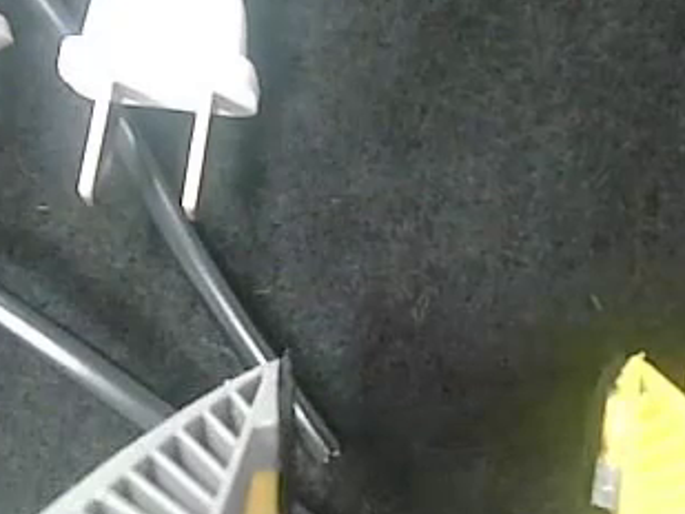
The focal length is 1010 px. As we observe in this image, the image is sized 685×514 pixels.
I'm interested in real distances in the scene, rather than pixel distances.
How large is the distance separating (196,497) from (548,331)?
5.2 centimetres

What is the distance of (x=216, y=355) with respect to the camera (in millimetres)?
137

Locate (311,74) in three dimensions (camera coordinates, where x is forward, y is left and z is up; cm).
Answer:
(13.4, 0.4, 2.4)

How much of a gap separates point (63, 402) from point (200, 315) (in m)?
0.025

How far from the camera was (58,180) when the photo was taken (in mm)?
142

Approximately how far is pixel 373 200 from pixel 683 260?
40 millimetres

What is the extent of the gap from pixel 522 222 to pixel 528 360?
0.017 metres

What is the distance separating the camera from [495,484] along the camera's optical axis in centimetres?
12.9

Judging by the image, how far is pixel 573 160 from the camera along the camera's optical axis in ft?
0.414

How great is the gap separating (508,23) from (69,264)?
68 mm

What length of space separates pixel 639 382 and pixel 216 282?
5.5 centimetres

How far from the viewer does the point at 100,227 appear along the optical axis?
0.141 meters

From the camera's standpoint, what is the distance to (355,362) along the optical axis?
13.3 cm

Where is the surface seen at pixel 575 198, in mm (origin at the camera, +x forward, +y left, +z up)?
(126, -29, 7)

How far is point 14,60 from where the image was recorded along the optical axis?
0.469ft

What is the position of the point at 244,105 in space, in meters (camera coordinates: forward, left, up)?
(0.127, 0.012, 0.019)

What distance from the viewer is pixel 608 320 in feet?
0.410

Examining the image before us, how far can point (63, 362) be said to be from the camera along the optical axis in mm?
137
